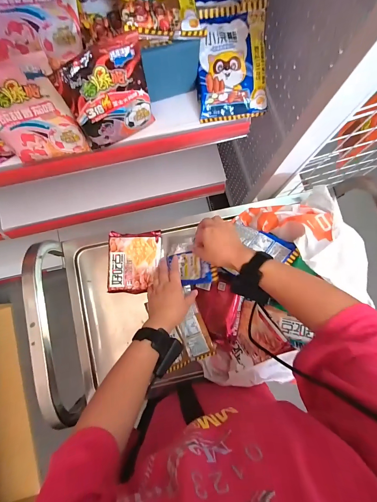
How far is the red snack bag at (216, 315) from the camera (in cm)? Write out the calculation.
Opposite edges: (212, 283), (234, 341)
Physical size ~ 13.5 cm
Apparent size = sqrt((234 - 212)**2 + (341 - 283)**2) = 62 px
Focal length ~ 250 px
Depth = focal length * physical size / apparent size = 250 * 13.5 / 62 = 54.4 cm
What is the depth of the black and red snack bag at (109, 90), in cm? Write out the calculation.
Opposite edges: (91, 45), (139, 131)
Physical size ~ 15.5 cm
Apparent size = sqrt((139 - 91)**2 + (131 - 45)**2) = 98 px
Depth = focal length * physical size / apparent size = 250 * 15.5 / 98 = 39.5 cm
